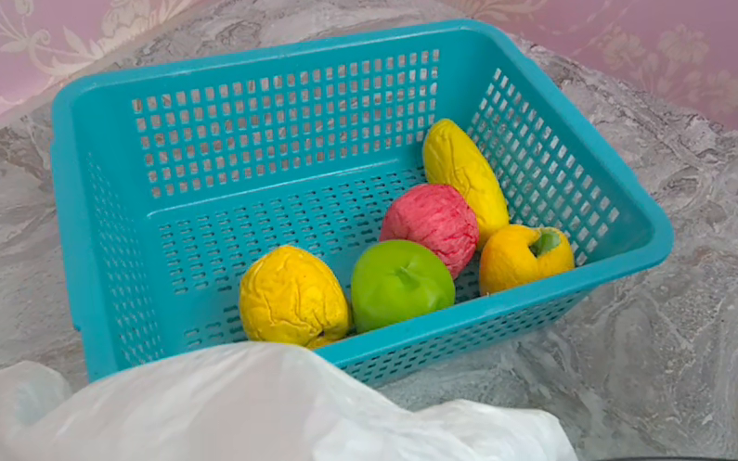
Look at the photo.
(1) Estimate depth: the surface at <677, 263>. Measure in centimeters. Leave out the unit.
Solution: 52.9
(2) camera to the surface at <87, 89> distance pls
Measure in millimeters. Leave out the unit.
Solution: 433
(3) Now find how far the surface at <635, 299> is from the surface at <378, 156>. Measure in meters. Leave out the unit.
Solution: 0.241
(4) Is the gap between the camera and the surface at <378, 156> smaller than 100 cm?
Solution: Yes.
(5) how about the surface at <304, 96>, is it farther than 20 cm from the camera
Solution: Yes.
